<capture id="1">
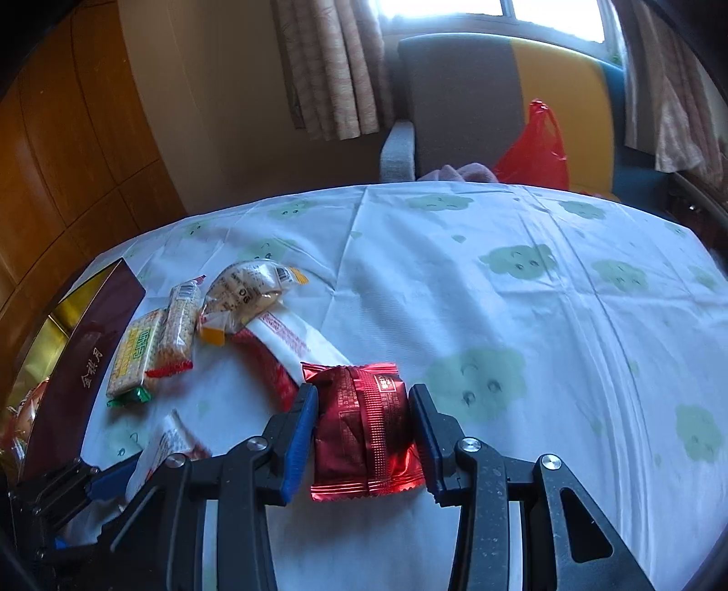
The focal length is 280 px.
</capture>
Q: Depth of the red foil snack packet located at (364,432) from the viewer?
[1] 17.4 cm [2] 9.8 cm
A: 2
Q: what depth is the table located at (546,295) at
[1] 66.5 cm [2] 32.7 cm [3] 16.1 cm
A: 3
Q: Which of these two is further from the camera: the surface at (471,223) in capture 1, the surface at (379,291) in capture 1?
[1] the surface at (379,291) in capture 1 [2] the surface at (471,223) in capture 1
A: 2
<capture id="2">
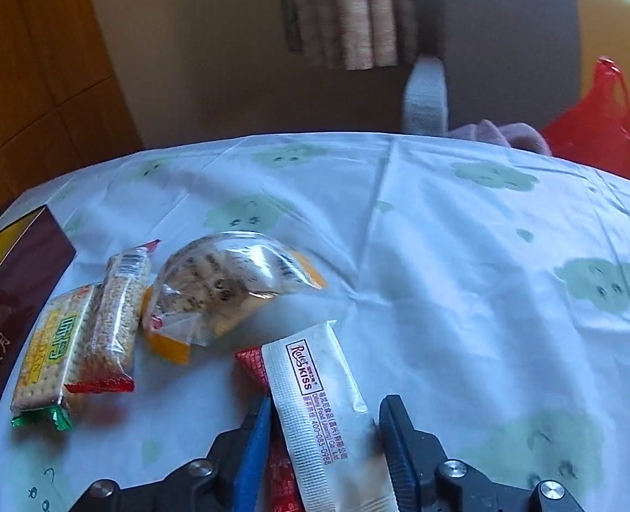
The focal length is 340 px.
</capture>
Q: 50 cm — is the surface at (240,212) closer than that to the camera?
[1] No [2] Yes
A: 2
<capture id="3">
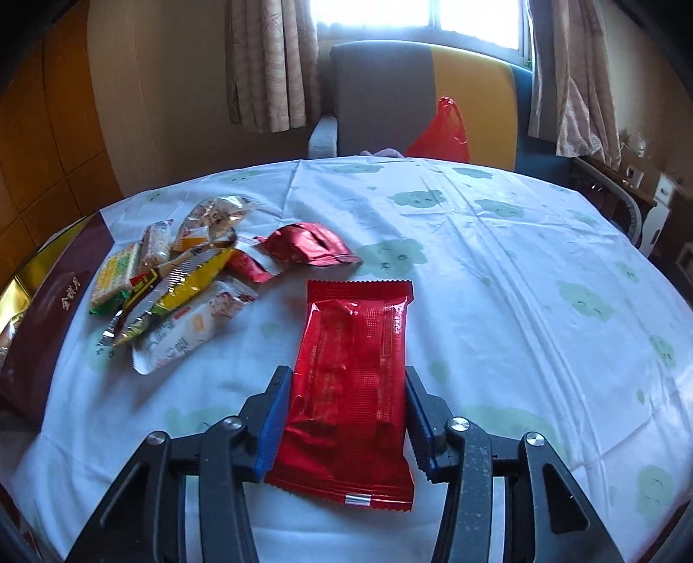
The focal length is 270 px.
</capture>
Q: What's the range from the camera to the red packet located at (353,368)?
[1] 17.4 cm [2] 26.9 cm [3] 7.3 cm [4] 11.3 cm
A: 4
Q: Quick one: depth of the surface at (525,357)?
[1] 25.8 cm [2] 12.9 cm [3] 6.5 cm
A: 2
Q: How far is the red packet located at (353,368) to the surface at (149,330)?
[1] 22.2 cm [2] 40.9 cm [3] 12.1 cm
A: 3
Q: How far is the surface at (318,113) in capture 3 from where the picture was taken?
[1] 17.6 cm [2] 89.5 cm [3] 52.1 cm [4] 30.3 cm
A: 2
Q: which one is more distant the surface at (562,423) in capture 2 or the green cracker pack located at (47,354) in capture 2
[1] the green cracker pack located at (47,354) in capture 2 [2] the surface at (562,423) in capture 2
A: 1
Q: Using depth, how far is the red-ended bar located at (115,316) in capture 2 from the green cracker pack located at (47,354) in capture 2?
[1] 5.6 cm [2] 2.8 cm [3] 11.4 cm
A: 1
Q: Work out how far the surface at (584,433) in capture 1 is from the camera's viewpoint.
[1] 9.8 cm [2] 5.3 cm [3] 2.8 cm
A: 1
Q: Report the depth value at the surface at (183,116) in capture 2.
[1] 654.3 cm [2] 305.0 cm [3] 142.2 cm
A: 3
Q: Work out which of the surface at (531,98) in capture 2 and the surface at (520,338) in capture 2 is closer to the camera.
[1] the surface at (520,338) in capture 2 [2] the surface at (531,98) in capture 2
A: 1
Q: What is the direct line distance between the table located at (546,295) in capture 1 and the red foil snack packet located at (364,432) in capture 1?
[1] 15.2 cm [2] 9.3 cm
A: 1
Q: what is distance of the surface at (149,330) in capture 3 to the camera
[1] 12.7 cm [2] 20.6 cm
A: 1
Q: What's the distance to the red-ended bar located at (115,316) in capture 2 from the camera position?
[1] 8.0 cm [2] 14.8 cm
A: 2
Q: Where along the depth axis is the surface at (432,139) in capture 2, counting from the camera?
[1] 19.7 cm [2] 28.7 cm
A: 2
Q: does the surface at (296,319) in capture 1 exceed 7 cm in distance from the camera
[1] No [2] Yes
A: 2
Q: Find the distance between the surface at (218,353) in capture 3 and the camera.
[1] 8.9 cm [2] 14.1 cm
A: 2
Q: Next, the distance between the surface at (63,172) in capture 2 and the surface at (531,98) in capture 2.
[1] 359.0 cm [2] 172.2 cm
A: 2
